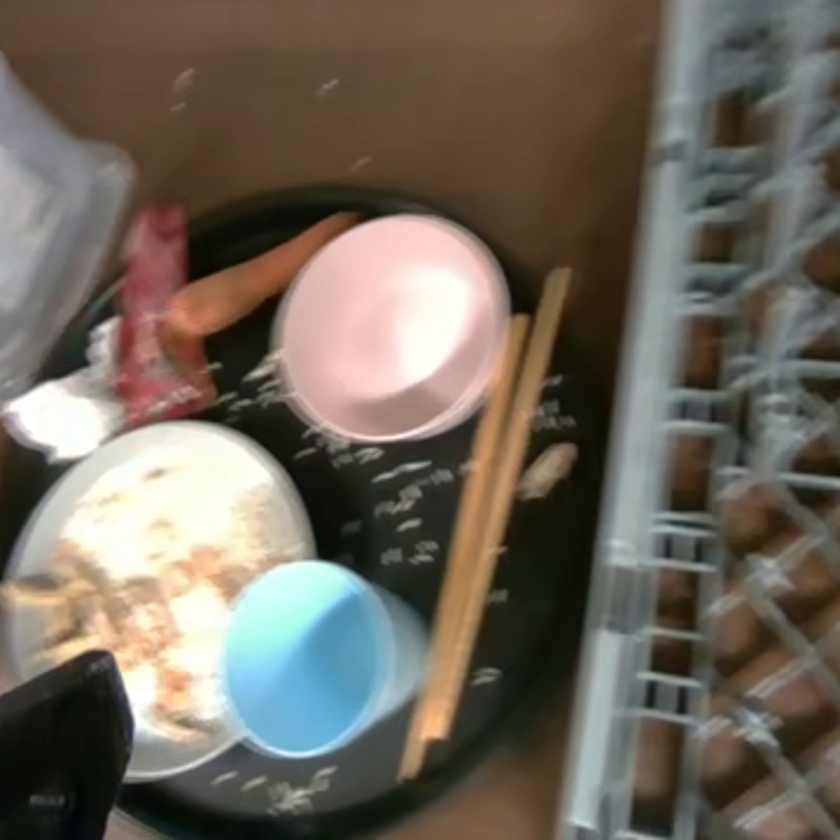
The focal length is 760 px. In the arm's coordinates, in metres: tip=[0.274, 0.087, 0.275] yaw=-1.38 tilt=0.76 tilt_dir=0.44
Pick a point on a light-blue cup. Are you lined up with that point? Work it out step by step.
Light-blue cup: at (325, 649)
Going straight down, the gripper lands at: (603, 667)
Error right in the image ≈ -0.131 m
Error up in the image ≈ 0.005 m
Image right, in the arm's axes = (cos(yaw), sin(yaw)) = (cos(-1.38), sin(-1.38)) = (0.190, -0.982)
Image up, in the arm's axes = (-sin(yaw), cos(yaw)) = (0.982, 0.190)
Move = error right × image right + error up × image up = -0.131 × (0.190, -0.982) + 0.005 × (0.982, 0.190) = (-0.020, 0.130) m
New position = tip + move = (0.274, 0.087) + (-0.020, 0.130) = (0.254, 0.217) m
Length of the move = √((-0.020)² + 0.130²) = 0.132 m
Lined up (within 0.02 m)? 0.132 ≥ 0.02, so no
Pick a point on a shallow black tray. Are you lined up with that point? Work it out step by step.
Shallow black tray: at (250, 794)
Going straight down, the gripper lands at: (603, 667)
Error right in the image ≈ -0.187 m
Error up in the image ≈ -0.066 m
Image right, in the arm's axes = (cos(yaw), sin(yaw)) = (cos(-1.38), sin(-1.38)) = (0.190, -0.982)
Image up, in the arm's axes = (-sin(yaw), cos(yaw)) = (0.982, 0.190)
Move = error right × image right + error up × image up = -0.187 × (0.190, -0.982) + (-0.066) × (0.982, 0.190) = (-0.100, 0.171) m
New position = tip + move = (0.274, 0.087) + (-0.100, 0.171) = (0.174, 0.258) m
Length of the move = √((-0.100)² + 0.171²) = 0.198 m
Lined up (within 0.02 m)? 0.198 ≥ 0.02, so no
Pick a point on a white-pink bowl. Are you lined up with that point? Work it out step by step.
White-pink bowl: at (390, 323)
Going straight down, the gripper lands at: (603, 667)
Error right in the image ≈ -0.120 m
Error up in the image ≈ 0.184 m
Image right, in the arm's axes = (cos(yaw), sin(yaw)) = (cos(-1.38), sin(-1.38)) = (0.190, -0.982)
Image up, in the arm's axes = (-sin(yaw), cos(yaw)) = (0.982, 0.190)
Move = error right × image right + error up × image up = -0.120 × (0.190, -0.982) + 0.184 × (0.982, 0.190) = (0.158, 0.153) m
New position = tip + move = (0.274, 0.087) + (0.158, 0.153) = (0.432, 0.240) m
Length of the move = √(0.158² + 0.153²) = 0.220 m
Lined up (within 0.02 m)? 0.220 ≥ 0.02, so no
